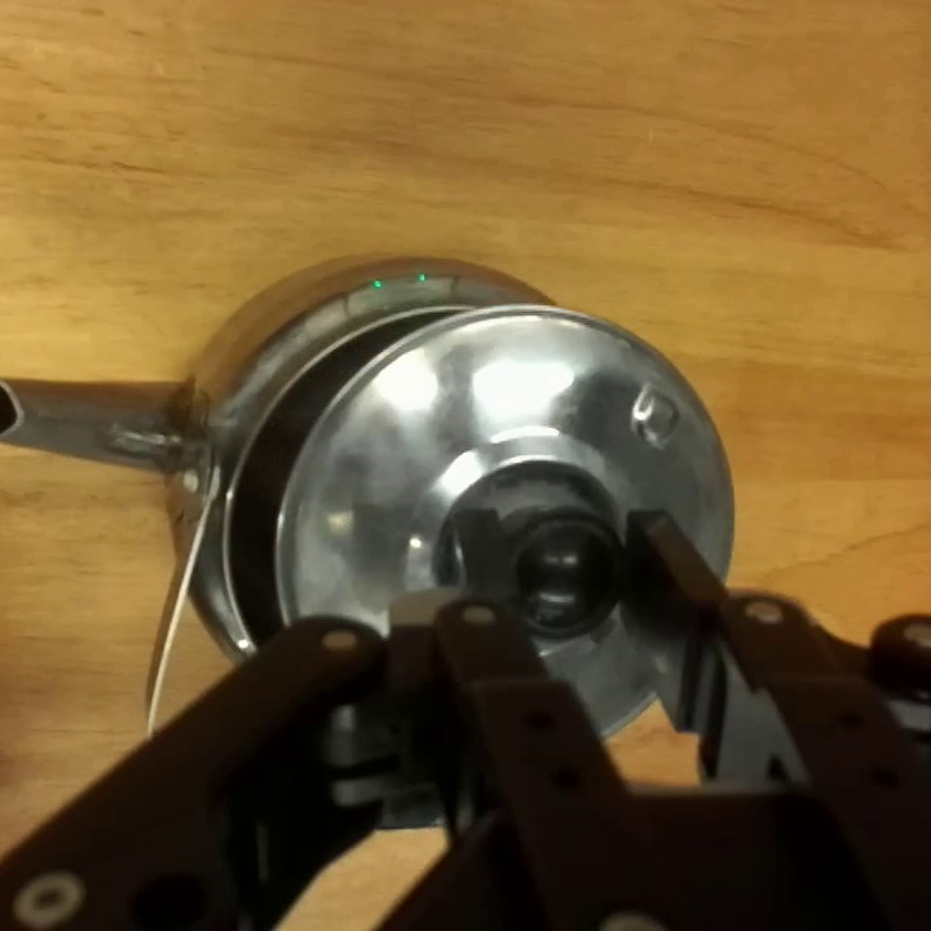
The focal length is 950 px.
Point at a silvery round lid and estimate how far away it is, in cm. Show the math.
Position in the image: (515, 415)
Edge pixels: (284, 492), (712, 425)
Span in the image = sqrt((712 - 284)^2 + (492 - 425)^2) = 433 px
True span ≈ 8.6 cm
Distance from the camera = focal length * true span / span in the image = 950 * 8.6 / 433 = 18.9 cm
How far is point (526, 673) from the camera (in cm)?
11.4
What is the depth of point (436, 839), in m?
0.317
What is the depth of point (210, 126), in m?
0.244
